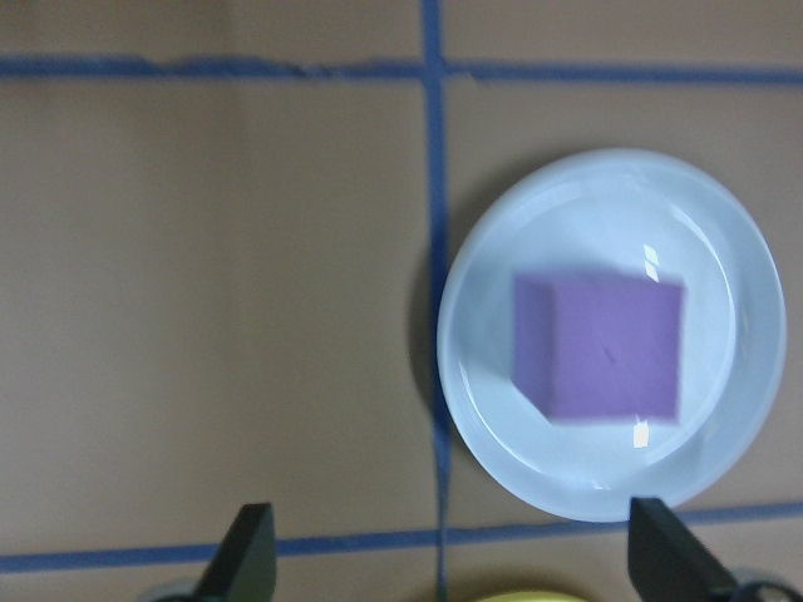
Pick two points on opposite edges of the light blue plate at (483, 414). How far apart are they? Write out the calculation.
Physical size ≈ 19.3 cm
Edges: (442, 386), (779, 283)
Apparent size = √((779 - 442)² + (386 - 283)²) = 352 px
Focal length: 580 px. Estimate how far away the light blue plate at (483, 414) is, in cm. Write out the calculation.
Distance from the camera = focal length · physical size / apparent size = 580 · 19.3 / 352 = 31.8 cm
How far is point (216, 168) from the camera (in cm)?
28.9
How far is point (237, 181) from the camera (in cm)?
29.1
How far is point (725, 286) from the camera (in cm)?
32.0
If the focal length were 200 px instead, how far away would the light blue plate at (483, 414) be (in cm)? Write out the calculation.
Distance from the camera = focal length · physical size / apparent size = 200 · 19.3 / 352 = 11.0 cm
